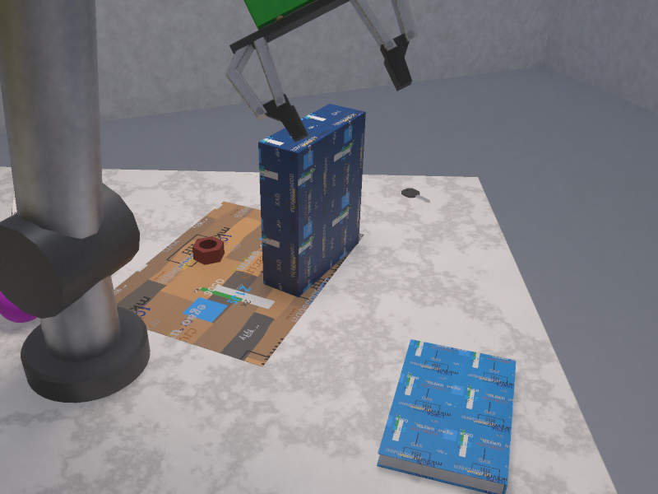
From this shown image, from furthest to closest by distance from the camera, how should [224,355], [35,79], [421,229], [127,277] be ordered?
[421,229] → [127,277] → [224,355] → [35,79]

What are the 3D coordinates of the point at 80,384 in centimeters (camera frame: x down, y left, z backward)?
(13.9, 25.2, -65.9)

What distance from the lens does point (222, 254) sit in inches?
36.00

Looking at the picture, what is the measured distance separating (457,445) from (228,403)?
0.777ft

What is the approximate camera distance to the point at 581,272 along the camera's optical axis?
100.71 inches

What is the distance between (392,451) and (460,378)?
0.421 ft

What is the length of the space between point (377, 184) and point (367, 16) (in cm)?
70.5

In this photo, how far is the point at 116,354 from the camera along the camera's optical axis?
68.8cm

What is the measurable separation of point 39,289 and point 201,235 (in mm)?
373

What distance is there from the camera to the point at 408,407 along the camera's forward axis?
65.6 centimetres

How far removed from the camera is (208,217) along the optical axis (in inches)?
39.86

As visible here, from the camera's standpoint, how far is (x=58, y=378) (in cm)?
65.7

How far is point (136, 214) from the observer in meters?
1.017

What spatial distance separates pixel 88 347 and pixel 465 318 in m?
0.441

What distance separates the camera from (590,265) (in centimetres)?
260.0

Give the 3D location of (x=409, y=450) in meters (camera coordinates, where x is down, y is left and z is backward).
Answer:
(0.190, -0.075, -0.609)

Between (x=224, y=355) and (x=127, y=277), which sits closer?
(x=224, y=355)

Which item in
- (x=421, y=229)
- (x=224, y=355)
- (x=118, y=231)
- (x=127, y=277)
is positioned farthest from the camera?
(x=421, y=229)

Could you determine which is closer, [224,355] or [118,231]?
[118,231]

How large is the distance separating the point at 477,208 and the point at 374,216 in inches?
6.78

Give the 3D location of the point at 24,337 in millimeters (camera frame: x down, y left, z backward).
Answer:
(105, 357, -762)

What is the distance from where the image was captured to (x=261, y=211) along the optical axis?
0.804m

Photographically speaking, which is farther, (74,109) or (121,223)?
(121,223)
